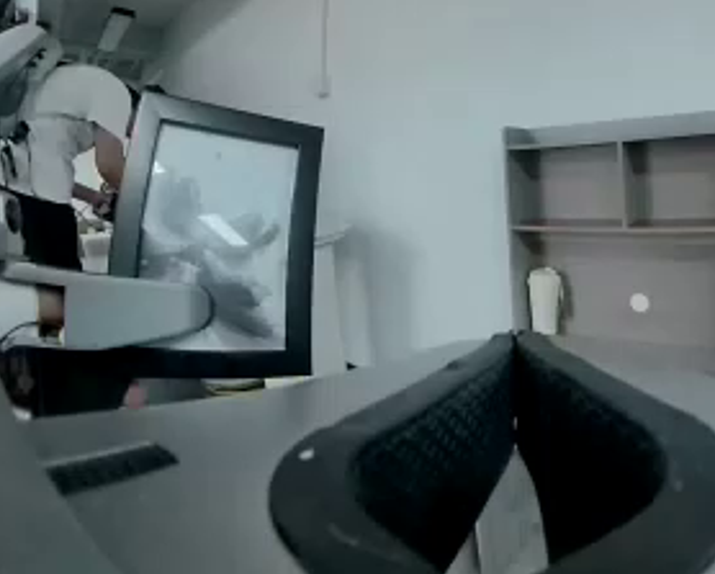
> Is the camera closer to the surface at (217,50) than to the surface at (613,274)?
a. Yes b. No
b. No
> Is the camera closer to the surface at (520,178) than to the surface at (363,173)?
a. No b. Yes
b. Yes
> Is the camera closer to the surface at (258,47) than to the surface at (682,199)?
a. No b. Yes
a. No
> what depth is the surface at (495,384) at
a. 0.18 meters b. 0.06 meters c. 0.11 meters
c. 0.11 meters
